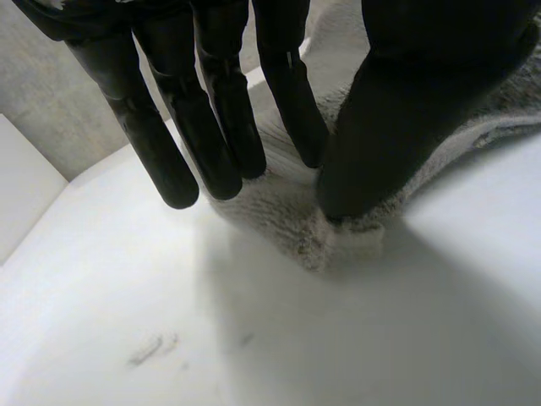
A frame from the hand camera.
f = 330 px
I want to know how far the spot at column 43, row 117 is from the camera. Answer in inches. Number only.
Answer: 24.0
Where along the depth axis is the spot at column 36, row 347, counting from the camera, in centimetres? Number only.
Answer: 19.9
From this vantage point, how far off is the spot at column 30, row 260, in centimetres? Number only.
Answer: 35.5
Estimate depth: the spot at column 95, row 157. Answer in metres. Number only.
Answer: 0.659
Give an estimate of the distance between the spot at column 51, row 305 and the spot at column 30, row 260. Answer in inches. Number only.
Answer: 6.3
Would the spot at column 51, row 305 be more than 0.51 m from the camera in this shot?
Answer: No
